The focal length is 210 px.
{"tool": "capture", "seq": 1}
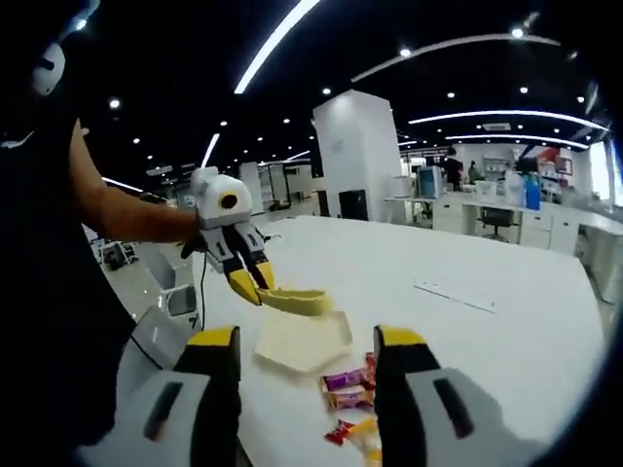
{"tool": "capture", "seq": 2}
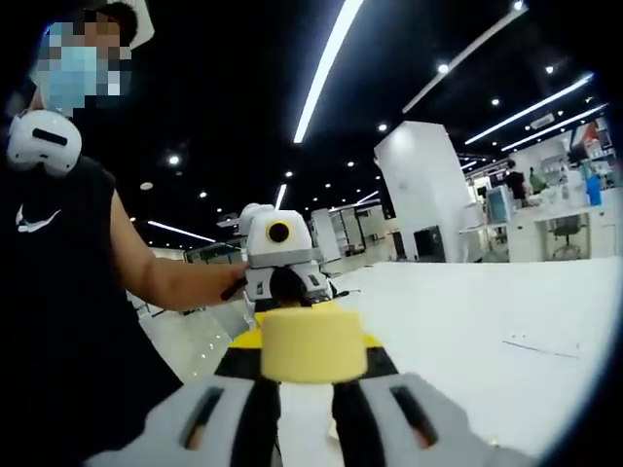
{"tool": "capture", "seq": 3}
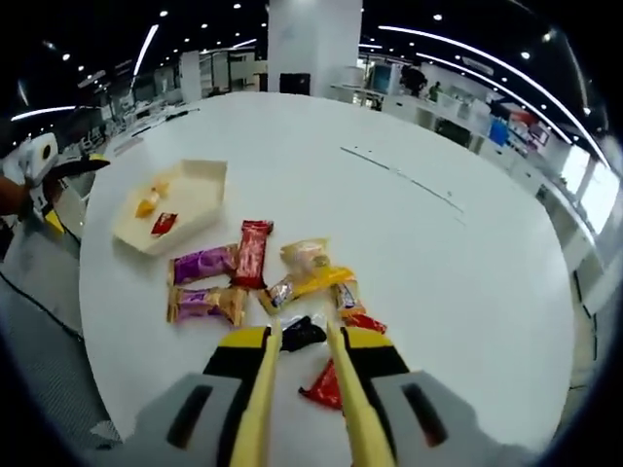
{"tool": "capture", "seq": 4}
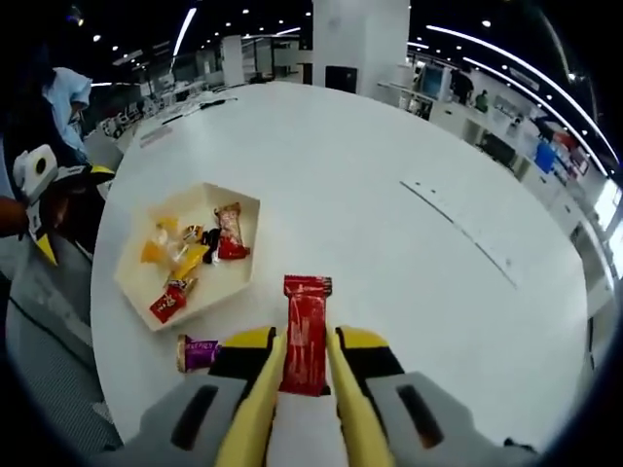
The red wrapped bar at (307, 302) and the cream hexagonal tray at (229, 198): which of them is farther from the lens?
the cream hexagonal tray
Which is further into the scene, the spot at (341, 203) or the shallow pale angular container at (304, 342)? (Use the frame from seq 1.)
the spot at (341, 203)
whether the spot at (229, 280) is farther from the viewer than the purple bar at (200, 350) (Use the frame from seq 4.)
yep
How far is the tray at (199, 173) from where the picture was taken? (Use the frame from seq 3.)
around 0.32 m
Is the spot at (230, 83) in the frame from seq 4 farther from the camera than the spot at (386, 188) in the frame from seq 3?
yep
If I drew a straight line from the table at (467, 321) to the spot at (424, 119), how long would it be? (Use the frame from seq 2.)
around 3.59 m
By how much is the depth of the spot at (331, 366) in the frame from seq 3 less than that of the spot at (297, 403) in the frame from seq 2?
0.25 m
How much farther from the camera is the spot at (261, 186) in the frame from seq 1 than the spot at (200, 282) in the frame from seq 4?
5.79 m
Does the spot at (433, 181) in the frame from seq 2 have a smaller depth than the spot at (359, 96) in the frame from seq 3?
yep
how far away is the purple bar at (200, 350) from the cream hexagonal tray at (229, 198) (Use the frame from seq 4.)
around 0.20 m
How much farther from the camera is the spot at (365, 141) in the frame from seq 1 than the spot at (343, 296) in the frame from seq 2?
1.54 m
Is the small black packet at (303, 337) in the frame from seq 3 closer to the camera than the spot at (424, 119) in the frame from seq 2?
yep
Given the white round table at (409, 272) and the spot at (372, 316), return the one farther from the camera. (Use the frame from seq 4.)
the white round table at (409, 272)
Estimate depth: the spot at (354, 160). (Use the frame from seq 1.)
around 2.96 m
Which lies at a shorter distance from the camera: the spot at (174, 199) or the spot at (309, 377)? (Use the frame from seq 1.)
the spot at (309, 377)
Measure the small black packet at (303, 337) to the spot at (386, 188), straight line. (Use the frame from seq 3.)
around 0.27 m
